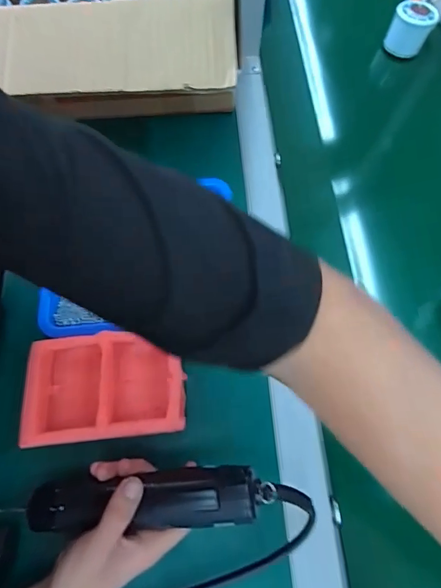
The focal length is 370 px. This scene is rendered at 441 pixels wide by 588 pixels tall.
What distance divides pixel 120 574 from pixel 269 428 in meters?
0.16

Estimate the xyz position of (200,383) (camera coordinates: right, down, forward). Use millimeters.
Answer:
(-23, 81, 399)

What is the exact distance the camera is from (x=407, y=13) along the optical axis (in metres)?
0.47

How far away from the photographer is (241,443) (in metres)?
0.39

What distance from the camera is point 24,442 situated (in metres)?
0.36

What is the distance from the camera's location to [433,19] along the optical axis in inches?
17.99

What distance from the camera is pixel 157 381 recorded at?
1.273ft

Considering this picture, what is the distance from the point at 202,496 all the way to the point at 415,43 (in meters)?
0.63

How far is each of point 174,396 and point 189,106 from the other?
1.208 feet

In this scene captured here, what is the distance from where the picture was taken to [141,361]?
15.26 inches

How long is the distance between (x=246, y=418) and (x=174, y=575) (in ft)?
0.48

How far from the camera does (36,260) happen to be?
0.676ft

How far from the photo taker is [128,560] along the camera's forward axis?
32.1 centimetres

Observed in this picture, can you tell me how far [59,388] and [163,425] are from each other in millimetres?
115

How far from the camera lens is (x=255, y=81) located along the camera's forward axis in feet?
1.69

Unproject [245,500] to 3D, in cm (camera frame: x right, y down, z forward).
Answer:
(1.7, 14.7, 31.4)

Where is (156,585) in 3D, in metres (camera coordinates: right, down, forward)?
(-0.059, 0.246, 0.382)

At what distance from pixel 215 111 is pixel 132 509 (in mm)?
450
